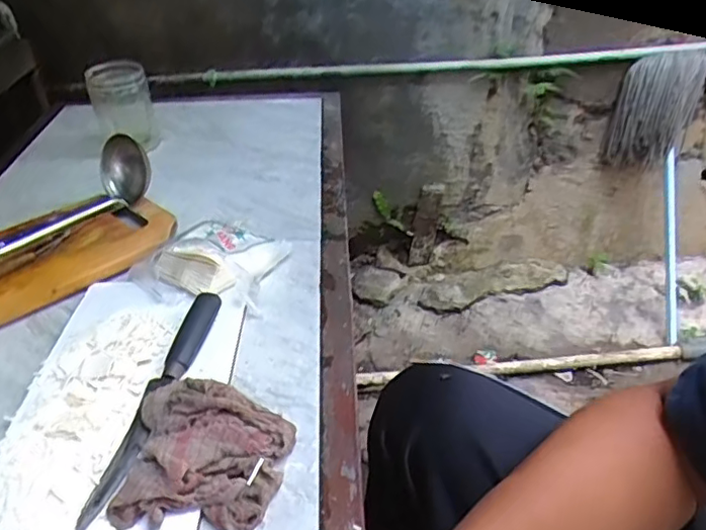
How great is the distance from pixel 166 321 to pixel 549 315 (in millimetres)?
1230

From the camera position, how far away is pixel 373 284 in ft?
5.113

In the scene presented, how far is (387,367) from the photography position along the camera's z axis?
147.6 centimetres

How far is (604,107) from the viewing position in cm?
143.2

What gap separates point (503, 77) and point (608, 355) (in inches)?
28.84

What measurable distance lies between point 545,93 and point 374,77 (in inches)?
17.10

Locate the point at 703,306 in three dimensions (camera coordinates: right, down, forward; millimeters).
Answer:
(942, 113, 1590)

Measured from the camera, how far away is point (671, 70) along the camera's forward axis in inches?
44.25

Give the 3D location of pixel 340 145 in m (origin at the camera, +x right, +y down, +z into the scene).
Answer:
(-0.021, -0.202, 0.997)

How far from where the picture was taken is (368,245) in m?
1.680

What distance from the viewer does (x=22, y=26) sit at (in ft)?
3.924

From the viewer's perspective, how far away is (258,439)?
47.8 cm

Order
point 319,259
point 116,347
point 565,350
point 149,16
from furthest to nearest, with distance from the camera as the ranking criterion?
point 565,350 → point 149,16 → point 319,259 → point 116,347

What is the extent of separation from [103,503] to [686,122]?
1.402m

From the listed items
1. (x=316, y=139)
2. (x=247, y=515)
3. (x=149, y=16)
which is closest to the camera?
(x=247, y=515)

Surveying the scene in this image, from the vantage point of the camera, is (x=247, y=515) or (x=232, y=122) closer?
(x=247, y=515)

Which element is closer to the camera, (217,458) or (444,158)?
(217,458)

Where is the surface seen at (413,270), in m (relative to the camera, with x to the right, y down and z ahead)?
(0.170, 0.016, 1.669)

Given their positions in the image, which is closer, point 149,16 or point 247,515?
point 247,515

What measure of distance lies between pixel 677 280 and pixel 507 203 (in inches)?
20.35

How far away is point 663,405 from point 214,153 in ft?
2.485

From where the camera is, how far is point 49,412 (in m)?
0.516

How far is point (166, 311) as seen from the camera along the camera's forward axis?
0.630m
